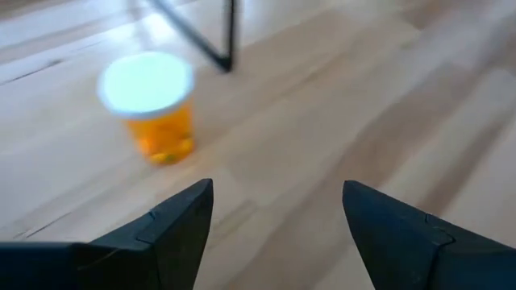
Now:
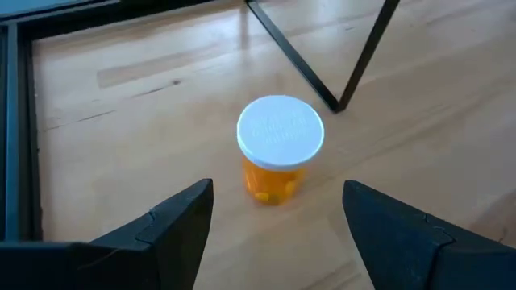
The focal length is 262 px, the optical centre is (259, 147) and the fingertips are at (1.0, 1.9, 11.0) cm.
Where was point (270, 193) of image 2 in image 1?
[167, 153]
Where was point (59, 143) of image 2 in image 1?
out of view
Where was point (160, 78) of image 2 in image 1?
[37, 59]
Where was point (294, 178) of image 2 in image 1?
[188, 135]
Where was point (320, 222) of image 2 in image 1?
[219, 172]
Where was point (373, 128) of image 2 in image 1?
[263, 82]
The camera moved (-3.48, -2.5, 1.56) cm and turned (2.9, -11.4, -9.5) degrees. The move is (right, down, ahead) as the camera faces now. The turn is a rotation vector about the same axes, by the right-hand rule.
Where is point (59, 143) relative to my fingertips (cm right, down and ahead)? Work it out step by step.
In image 1: out of view, so can't triangulate
Depth by eye ≈ 19.4 cm
Right of the camera ≈ -15.0 cm
Down from the camera ≈ -0.3 cm
From the fingertips = (right, down, depth) - fingertips = (-15.0, -0.3, 19.4) - (1.0, 1.9, 11.0) = (-16.0, -2.2, 8.4) cm
Between the fingers? no
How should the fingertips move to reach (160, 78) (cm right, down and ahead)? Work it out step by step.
In image 1: (37, 59)
Lens distortion: small
Corrected for the turn = (37, 59) rotated by (-2.9, 11.4, 9.5) degrees = (130, 57)
Disparity in x = 130 - 160 = -30 px
Pixels from centre = 130 - 259 = -129 px
Depth = (focal length × move right - pixels from centre × move ahead) / disparity = (262 × (-3.48) - (-129) × 1.56) / (-30) = (-911.76 - (-201.24)) / (-30) = -710.52 / (-30) = 23.7 cm
Right of the camera = (x - centre x) × depth / focal length = (160 - 259) × 23.7 / 262 = -9.0 cm
Down from the camera = (y - centre y) × depth / focal length = (78 - 147) × 23.7 / 262 = -6.2 cm
From the fingertips = (right, down, depth) - fingertips = (-9.0, -6.2, 23.7) - (1.0, 1.9, 11.0) = (-10.0, -8.1, 12.7) cm
Between the fingers? no
